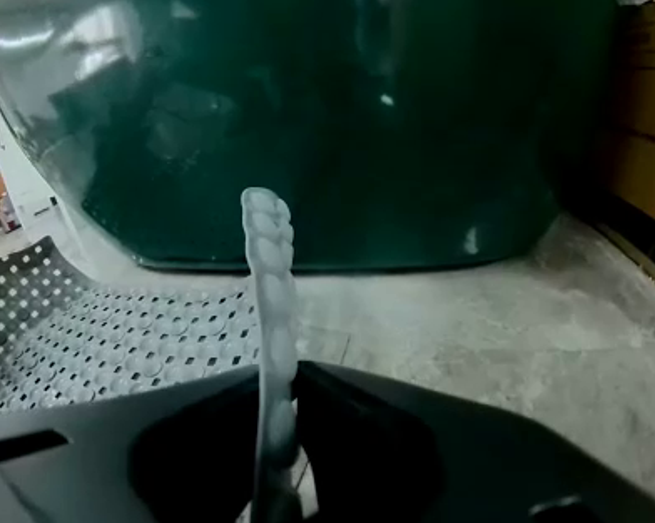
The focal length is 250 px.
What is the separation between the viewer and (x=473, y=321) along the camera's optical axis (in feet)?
0.785

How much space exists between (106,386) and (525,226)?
480mm

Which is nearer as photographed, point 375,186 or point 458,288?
point 375,186

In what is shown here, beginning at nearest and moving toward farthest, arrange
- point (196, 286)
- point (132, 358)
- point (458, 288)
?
point (132, 358) < point (458, 288) < point (196, 286)

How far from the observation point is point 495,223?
0.839ft

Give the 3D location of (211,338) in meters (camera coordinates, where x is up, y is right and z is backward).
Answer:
(-0.081, -0.117, -0.240)

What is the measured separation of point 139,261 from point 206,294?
0.188 m

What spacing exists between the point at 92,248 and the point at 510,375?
2.734ft

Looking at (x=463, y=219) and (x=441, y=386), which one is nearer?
(x=441, y=386)

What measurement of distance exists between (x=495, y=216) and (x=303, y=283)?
0.232 meters

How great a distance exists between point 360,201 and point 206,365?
0.704ft

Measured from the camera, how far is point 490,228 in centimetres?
26.1

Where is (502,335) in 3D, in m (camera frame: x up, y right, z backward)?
(-0.072, 0.166, -0.220)

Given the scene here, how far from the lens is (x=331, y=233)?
277 millimetres

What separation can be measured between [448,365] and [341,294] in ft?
0.436

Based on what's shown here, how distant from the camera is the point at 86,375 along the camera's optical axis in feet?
0.625

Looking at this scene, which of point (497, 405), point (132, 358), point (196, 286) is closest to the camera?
point (497, 405)

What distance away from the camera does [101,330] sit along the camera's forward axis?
0.247 m

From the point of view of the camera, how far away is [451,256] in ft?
0.945

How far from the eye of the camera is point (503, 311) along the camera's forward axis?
0.244m

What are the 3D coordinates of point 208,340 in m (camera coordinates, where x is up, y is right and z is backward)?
(-0.083, -0.120, -0.238)

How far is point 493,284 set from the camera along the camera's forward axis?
0.911 feet

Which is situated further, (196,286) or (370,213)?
(196,286)
